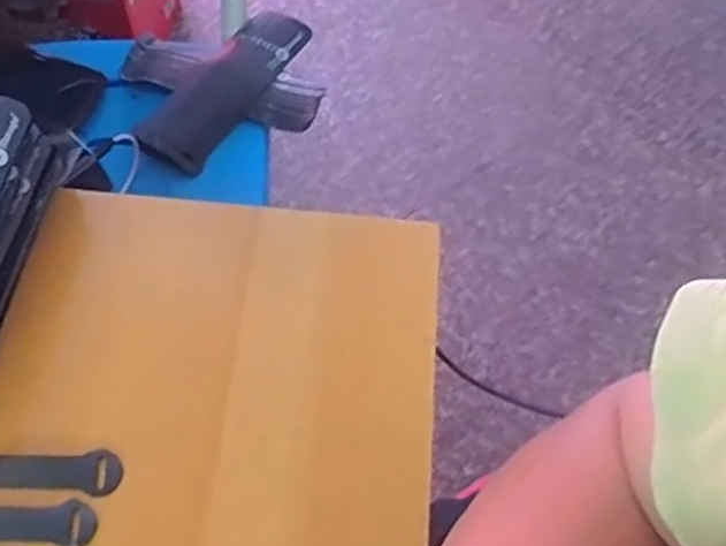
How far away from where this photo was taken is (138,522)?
0.433 m

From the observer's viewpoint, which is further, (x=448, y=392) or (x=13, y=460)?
(x=448, y=392)

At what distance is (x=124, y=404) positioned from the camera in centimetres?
46.1

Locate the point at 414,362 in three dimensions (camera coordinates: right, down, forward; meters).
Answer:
(0.031, 0.057, 0.491)

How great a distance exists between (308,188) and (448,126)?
10.64 inches

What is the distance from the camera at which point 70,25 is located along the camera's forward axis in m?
1.108

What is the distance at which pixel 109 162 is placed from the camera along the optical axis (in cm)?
67.1

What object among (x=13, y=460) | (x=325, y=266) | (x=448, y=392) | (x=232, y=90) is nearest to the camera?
(x=13, y=460)

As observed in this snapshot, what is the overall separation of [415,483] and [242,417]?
0.113 metres

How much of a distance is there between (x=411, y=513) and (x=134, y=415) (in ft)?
0.589

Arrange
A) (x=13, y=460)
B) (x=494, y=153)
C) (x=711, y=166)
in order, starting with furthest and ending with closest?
(x=711, y=166), (x=494, y=153), (x=13, y=460)

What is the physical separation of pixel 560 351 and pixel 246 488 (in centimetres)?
74.6

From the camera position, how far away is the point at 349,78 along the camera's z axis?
1281mm

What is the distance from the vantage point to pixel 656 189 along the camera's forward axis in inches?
51.76

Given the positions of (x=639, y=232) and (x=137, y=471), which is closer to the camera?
(x=137, y=471)

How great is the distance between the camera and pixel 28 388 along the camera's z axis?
46.3 centimetres

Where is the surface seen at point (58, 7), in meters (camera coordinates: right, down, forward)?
(-0.474, -0.413, 1.085)

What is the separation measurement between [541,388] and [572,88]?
1.880ft

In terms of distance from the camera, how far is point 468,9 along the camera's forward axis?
141.6 centimetres

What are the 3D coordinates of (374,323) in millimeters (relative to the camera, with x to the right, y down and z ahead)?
(5, 33, 496)

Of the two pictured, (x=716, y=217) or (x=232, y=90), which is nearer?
(x=232, y=90)

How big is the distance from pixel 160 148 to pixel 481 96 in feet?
2.536

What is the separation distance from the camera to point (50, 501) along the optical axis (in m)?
0.427
